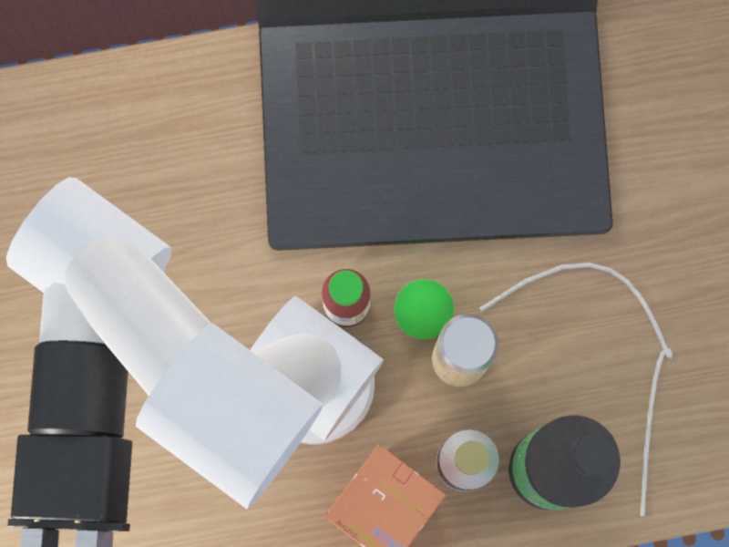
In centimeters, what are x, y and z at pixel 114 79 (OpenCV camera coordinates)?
(-24.7, -19.1, 156.3)

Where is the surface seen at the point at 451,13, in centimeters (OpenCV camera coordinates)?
(8.5, -25.6, 155.7)

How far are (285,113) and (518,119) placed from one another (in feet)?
0.743

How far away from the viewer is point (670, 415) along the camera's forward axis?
151.1cm

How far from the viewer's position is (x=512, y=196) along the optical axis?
1.533 meters

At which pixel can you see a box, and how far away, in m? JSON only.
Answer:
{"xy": [385, 502], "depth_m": 1.300}

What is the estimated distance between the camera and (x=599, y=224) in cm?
152.9

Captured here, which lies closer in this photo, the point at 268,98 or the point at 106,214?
the point at 106,214

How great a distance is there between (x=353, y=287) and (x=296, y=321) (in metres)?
0.112

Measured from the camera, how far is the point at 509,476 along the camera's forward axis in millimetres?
1496

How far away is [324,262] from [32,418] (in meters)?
0.432

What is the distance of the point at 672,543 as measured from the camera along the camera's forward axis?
2.153 metres

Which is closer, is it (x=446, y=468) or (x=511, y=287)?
(x=446, y=468)

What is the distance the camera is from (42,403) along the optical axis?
1168 mm

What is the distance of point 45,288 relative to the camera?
119.9 cm

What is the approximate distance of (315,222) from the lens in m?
1.528

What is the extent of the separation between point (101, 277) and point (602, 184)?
579mm

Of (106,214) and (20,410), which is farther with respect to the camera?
(20,410)
